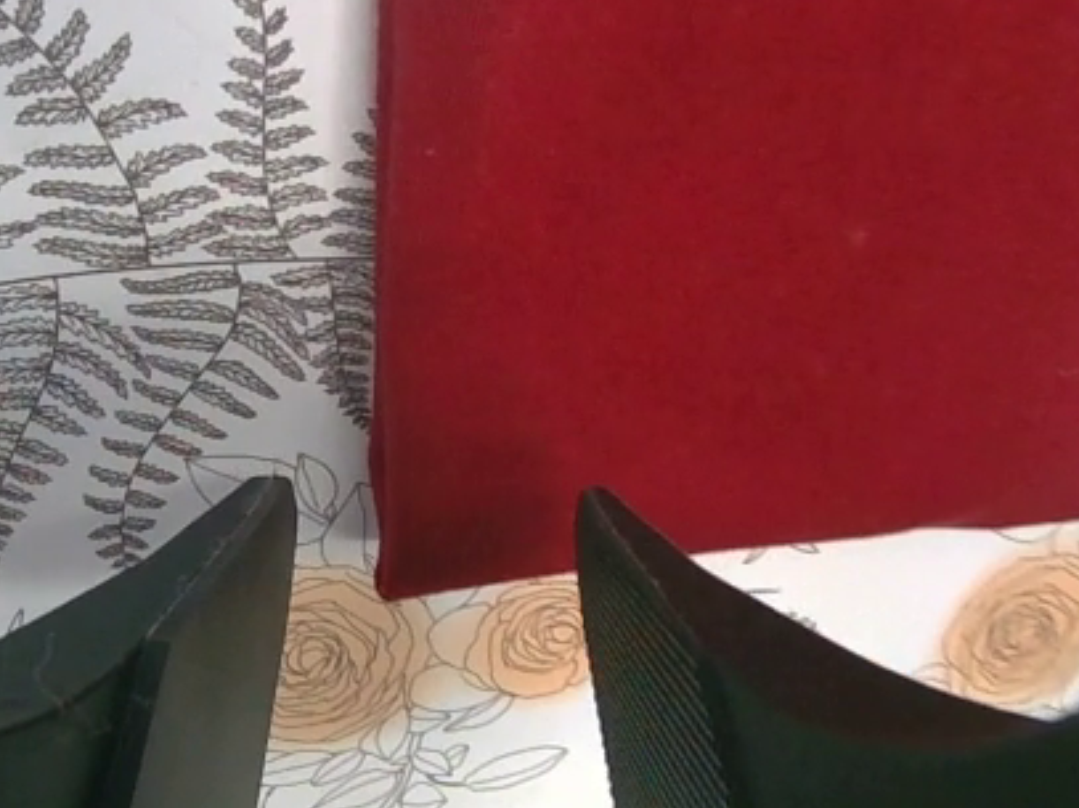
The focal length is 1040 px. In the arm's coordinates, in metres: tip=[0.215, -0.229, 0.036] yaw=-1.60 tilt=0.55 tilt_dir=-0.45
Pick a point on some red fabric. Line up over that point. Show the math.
Red fabric: at (841, 147)
Spot straight below the gripper: (403, 463)
Gap right in the image: about 0.064 m
Gap up in the image: about 0.048 m
Image right, in the arm's axes = (cos(yaw), sin(yaw)) = (cos(-1.60), sin(-1.60)) = (-0.029, -1.000)
Image up, in the arm's axes = (-sin(yaw), cos(yaw)) = (1.000, -0.029)
Move = gap right * image right + gap up * image up = 0.064 * (-0.029, -1.000) + 0.048 * (1.000, -0.029) = (0.046, -0.065) m
Goal = tip + move = (0.215, -0.229) + (0.046, -0.065) = (0.261, -0.294) m
Distance to move = sqrt(0.046^2 + (-0.065)^2) = 0.080 m
Lined up to begin with (within 0.02 m)? 0.080 >= 0.02, so no
